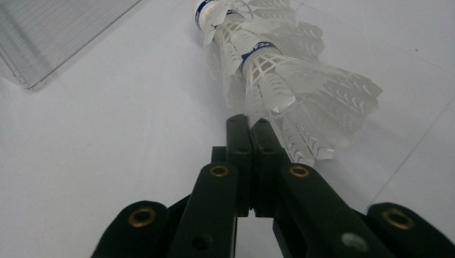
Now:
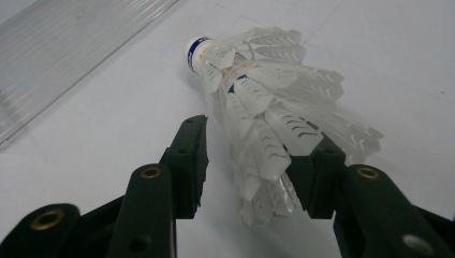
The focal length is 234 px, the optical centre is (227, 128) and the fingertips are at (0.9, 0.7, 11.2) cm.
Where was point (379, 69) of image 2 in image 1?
[365, 29]
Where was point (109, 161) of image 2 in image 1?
[127, 100]
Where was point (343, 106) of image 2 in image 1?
[325, 61]
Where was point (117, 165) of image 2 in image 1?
[133, 103]
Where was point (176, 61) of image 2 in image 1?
[185, 19]
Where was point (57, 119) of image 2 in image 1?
[81, 66]
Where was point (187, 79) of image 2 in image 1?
[194, 34]
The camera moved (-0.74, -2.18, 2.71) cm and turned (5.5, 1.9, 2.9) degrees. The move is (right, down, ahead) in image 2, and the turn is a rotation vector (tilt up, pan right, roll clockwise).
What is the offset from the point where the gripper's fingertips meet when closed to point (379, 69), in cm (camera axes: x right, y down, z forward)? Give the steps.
Match in image 1: (365, 29)
Lens distortion: small
Corrected for the turn = (365, 29) rotated by (-5.5, -1.9, -2.9) degrees = (346, 50)
Parallax in x = 346 - 379 = -33 px
Pixels from centre = 346 - 227 = 119 px
Depth = (focal length * move right - pixels from centre * move ahead) / parallax = (234 * (-0.74) - 119 * 2.71) / (-33) = (-173.16 - 322.49) / (-33) = -495.65 / (-33) = 15.0 cm
Right of the camera ~ 9.9 cm
Down from the camera ~ -3.9 cm
From the fingertips = (right, down, depth) - fingertips = (9.9, -3.9, 15.0) - (0.9, 0.7, 11.2) = (9.0, -4.6, 3.8) cm
Would the fingertips close on that exact spot? no
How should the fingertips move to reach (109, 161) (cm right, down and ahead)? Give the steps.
Match in image 1: (127, 100)
Lens distortion: small
Corrected for the turn = (127, 100) rotated by (-5.5, -1.9, -2.9) degrees = (118, 128)
Parallax in y = 128 - 161 = -33 px
Pixels from centre = 128 - 128 = 0 px
Depth = (focal length * move down - pixels from centre * move ahead) / parallax = (234 * (-2.18) - 0 * 2.71) / (-33) = (-510.12 - 0) / (-33) = -510.12 / (-33) = 15.5 cm
Right of the camera = (x - centre x) * depth / focal length = (109 - 227) * 15.5 / 234 = -7.8 cm
Down from the camera = (y - centre y) * depth / focal length = (161 - 128) * 15.5 / 234 = 2.2 cm
From the fingertips = (right, down, depth) - fingertips = (-7.8, 2.2, 15.5) - (0.9, 0.7, 11.2) = (-8.7, 1.5, 4.3) cm
Would the fingertips close on that exact spot? no
